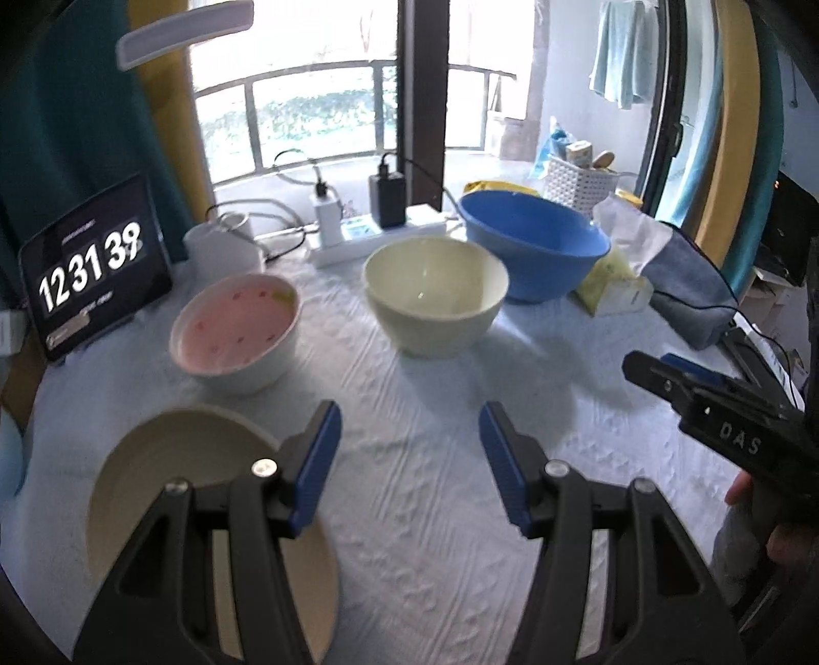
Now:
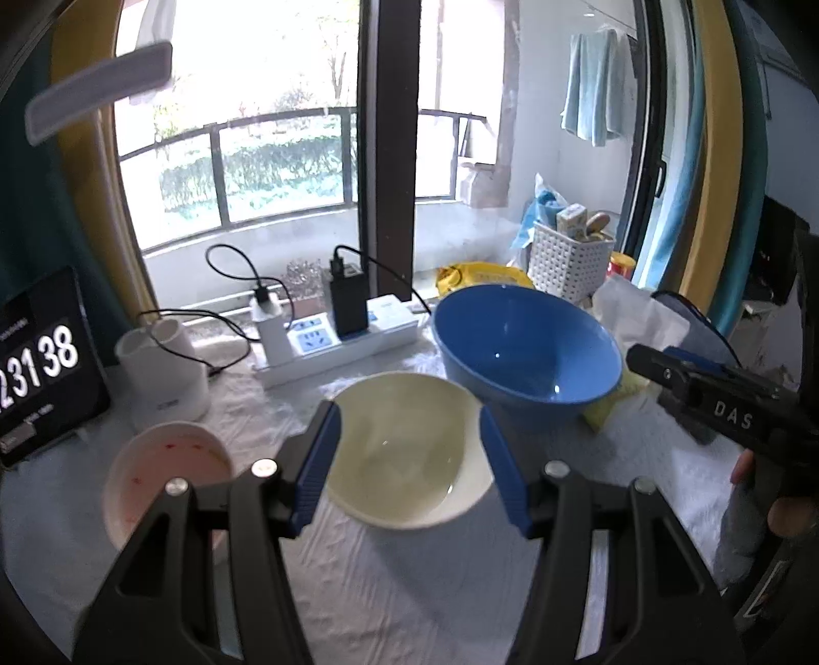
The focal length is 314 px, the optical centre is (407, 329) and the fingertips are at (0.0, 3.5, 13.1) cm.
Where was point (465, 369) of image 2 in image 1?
[484, 229]
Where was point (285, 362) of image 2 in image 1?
[336, 244]
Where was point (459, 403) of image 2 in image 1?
[478, 262]
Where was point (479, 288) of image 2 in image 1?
[495, 191]
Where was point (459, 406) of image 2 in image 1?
[478, 266]
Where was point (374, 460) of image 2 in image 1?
[409, 309]
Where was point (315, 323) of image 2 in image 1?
[361, 220]
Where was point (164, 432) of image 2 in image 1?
[232, 283]
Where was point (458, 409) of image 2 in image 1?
[477, 269]
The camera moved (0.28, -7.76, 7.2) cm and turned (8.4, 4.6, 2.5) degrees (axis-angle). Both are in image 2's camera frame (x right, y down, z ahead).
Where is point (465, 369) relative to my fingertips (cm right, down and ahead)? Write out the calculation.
Match in image 1: (484, 229)
Lens distortion: too large to triangulate
Depth by eye: about 19.9 cm
Right of the camera = (x - centre x) * depth / focal length = (465 - 407) * 19.9 / 314 = 3.7 cm
Down from the camera = (y - centre y) * depth / focal length = (369 - 329) * 19.9 / 314 = 2.5 cm
From the fingertips = (right, down, depth) - fingertips = (3.7, 2.5, 19.9) - (0.0, 3.5, 13.1) = (3.7, -1.0, 6.8) cm
Would the fingertips close on that exact spot? no
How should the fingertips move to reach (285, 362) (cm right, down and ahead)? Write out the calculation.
Match in image 1: (336, 244)
Lens distortion: too large to triangulate
Depth by eye: about 29.6 cm
Right of the camera: about -12.1 cm
Down from the camera: about 3.3 cm
From the fingertips = (right, down, depth) - fingertips = (-12.1, 3.3, 29.6) - (0.0, 3.5, 13.1) = (-12.1, -0.2, 16.5) cm
Would the fingertips close on that exact spot? no
